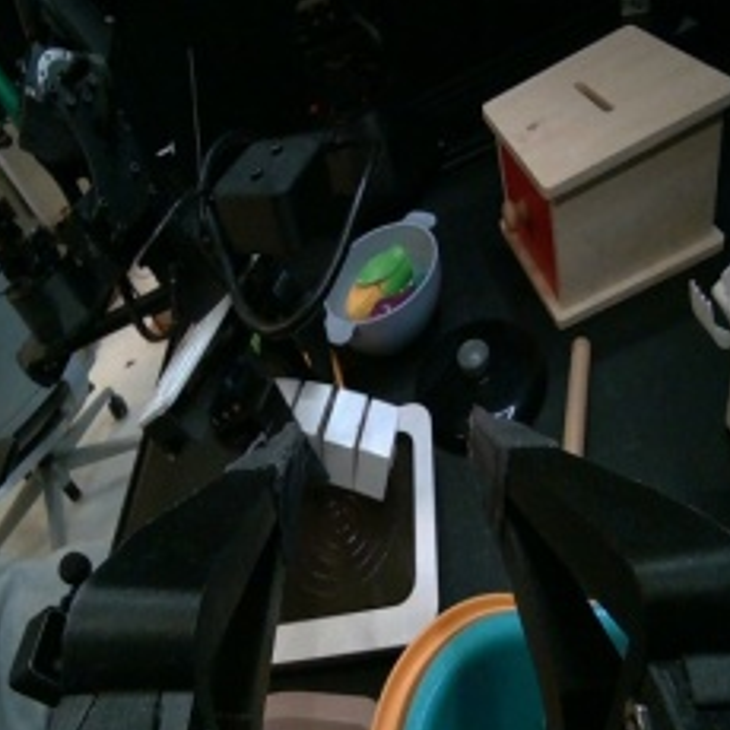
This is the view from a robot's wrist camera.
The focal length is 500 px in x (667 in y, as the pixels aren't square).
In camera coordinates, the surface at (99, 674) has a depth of 6.9 cm.
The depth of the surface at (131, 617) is 7.0 cm.
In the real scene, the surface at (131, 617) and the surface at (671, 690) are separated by 7.6 cm, point to point.
